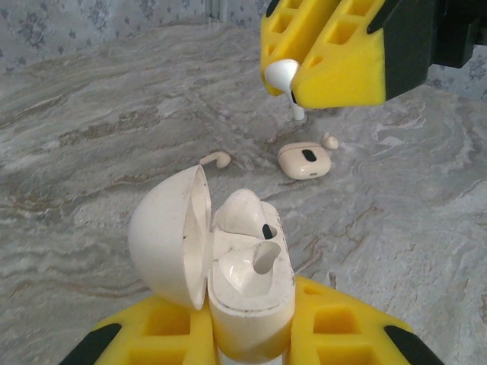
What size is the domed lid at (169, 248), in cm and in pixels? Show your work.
Real size ≈ 2.7 cm
Edge pixels: (167, 179), (172, 301)
Apparent size = √((172 - 167)² + (301 - 179)²) = 122 px
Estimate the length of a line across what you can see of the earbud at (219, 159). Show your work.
Real size ≈ 2.6 cm
Edge pixels: (205, 156), (229, 162)
Apparent size = √((229 - 205)² + (162 - 156)²) = 25 px
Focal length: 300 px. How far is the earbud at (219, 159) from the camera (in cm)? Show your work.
Distance = focal length · real size / apparent size = 300 · 2.6 / 25 = 31.2 cm
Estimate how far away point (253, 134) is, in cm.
36.7
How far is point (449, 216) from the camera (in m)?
0.299
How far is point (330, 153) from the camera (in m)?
0.356
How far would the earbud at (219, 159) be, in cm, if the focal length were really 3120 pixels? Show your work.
Distance = focal length · real size / apparent size = 3120 · 2.6 / 25 = 324.5 cm
